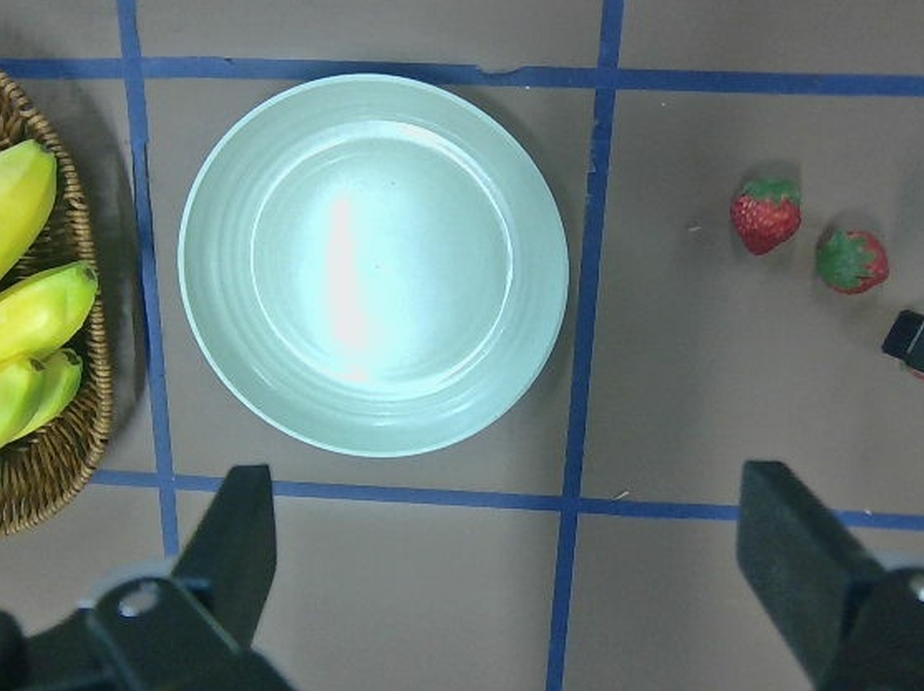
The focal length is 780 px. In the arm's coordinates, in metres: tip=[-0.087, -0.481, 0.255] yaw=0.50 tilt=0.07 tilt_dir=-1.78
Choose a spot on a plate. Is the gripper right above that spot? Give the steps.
Plate: at (375, 260)
Where the gripper would land: (504, 244)
Error right in the picture ≈ -0.067 m
Error up in the picture ≈ -0.009 m
Picture right, in the arm's axes = (cos(yaw), sin(yaw)) = (cos(0.50), sin(0.50)) = (0.878, 0.479)
Picture up, in the arm's axes = (-sin(yaw), cos(yaw)) = (-0.479, 0.878)
Move = error right × picture right + error up × picture up = -0.067 × (0.878, 0.479) + (-0.009) × (-0.479, 0.878) = (-0.055, -0.040) m
Target = tip + move = (-0.087, -0.481) + (-0.055, -0.040) = (-0.142, -0.521) m
Length of the move = √((-0.055)² + (-0.040)²) = 0.068 m
Lined up (within 0.02 m)? 0.068 ≥ 0.02, so no
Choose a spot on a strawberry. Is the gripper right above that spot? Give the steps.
Strawberry: at (765, 211)
Where the gripper would land: (504, 244)
Error right in the picture ≈ 0.123 m
Error up in the picture ≈ 0.019 m
Picture right, in the arm's axes = (cos(yaw), sin(yaw)) = (cos(0.50), sin(0.50)) = (0.878, 0.479)
Picture up, in the arm's axes = (-sin(yaw), cos(yaw)) = (-0.479, 0.878)
Move = error right × picture right + error up × picture up = 0.123 × (0.878, 0.479) + 0.019 × (-0.479, 0.878) = (0.099, 0.076) m
Target = tip + move = (-0.087, -0.481) + (0.099, 0.076) = (0.012, -0.405) m
Length of the move = √(0.099² + 0.076²) = 0.125 m
Lined up (within 0.02 m)? 0.125 ≥ 0.02, so no
